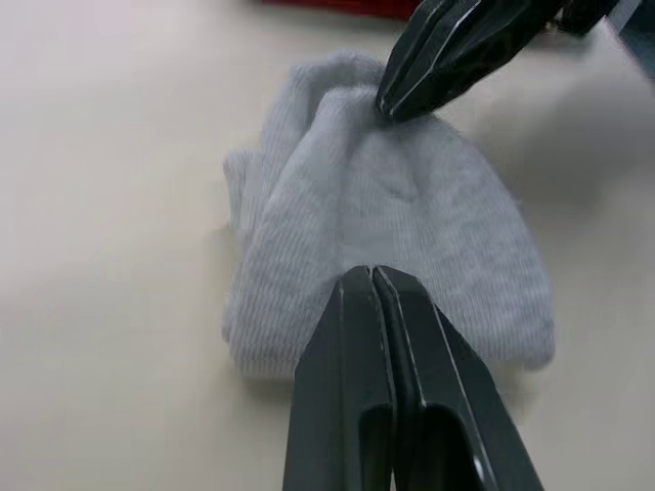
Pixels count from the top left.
Let me know the depth of the surface at (x=511, y=353). Tell me briefly.
Answer:
Maybe 3.6 in.
Does the surface at (x=364, y=65) lie beyond 11 in of the camera?
Answer:
no
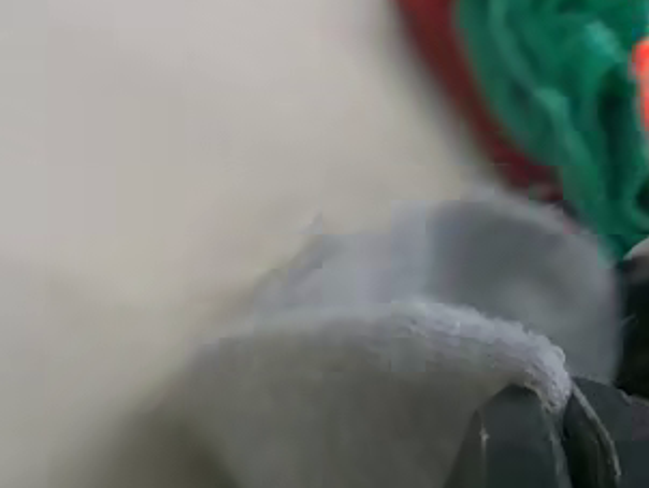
Let me know the depth of the surface at (x=473, y=231). Tell me briefly.
Answer:
Maybe 6.7 in.
Does the surface at (x=488, y=67) lie beyond 7 in of the camera?
Answer:
yes
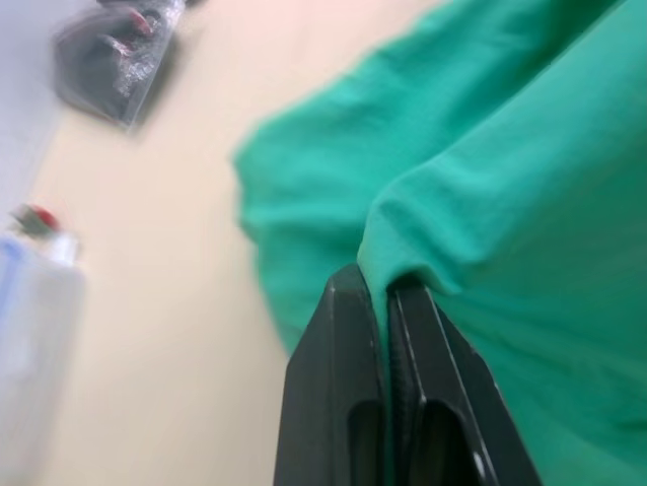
Let me know the depth of the surface at (x=58, y=41). Tell me briefly.
Answer:
Maybe 21.0 in.
Does the surface at (x=439, y=362) lie beyond 6 in of the camera?
Answer:
no
